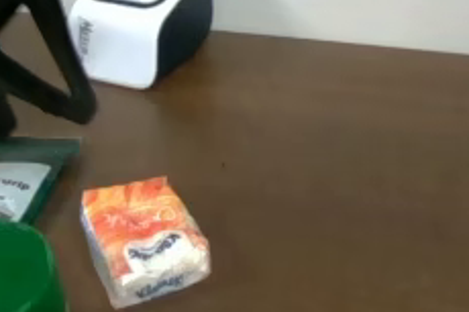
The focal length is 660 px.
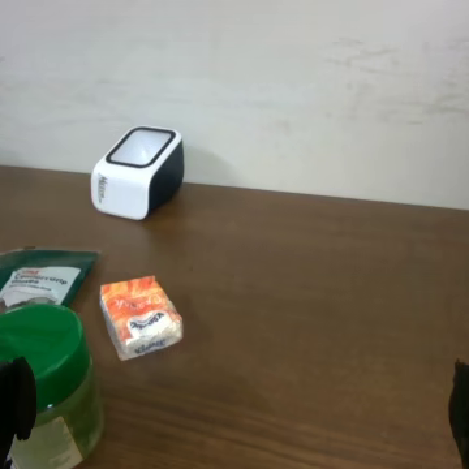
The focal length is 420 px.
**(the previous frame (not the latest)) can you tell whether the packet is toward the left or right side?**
Left

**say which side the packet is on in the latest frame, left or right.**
Left

